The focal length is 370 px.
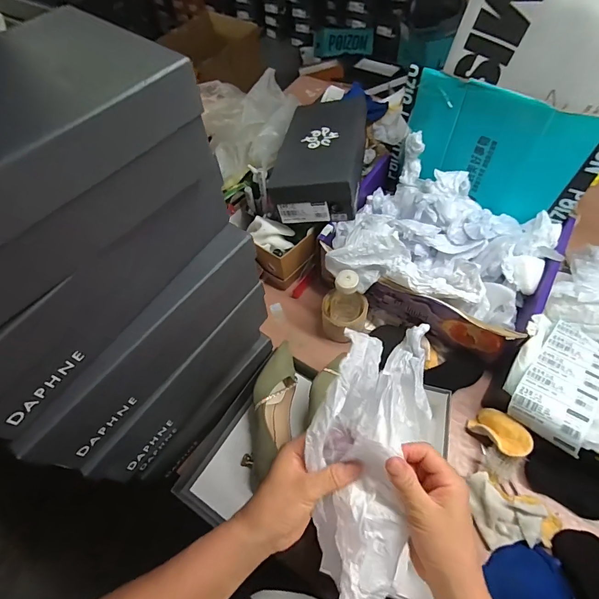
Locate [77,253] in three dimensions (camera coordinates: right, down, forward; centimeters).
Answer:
(-16.7, -3.4, 27.8)

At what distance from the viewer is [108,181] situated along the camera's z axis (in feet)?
0.855

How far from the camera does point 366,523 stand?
33.8cm

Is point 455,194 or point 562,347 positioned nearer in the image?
point 562,347

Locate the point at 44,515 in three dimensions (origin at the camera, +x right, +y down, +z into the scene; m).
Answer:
(-0.778, 0.657, 1.121)

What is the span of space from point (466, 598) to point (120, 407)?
0.360m

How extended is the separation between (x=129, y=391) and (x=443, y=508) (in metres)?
0.323

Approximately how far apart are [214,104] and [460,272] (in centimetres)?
74.4

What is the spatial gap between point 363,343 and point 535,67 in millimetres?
511

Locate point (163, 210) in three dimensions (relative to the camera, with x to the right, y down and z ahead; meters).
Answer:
(-0.121, -0.079, 0.329)

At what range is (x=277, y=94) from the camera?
2.779 ft

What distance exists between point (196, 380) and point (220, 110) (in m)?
0.746

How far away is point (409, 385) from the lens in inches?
23.76

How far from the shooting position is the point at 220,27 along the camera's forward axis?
1906mm

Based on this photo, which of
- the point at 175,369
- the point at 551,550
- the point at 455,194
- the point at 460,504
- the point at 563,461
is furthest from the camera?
the point at 455,194

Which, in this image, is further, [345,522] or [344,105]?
[344,105]

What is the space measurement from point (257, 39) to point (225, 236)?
6.228ft

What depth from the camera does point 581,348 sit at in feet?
2.091

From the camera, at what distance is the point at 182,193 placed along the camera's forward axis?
13.11 inches

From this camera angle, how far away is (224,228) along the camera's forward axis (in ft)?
1.379

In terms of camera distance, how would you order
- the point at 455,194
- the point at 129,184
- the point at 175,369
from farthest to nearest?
the point at 455,194 → the point at 175,369 → the point at 129,184

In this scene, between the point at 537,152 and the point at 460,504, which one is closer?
the point at 460,504

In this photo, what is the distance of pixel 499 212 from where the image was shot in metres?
0.746
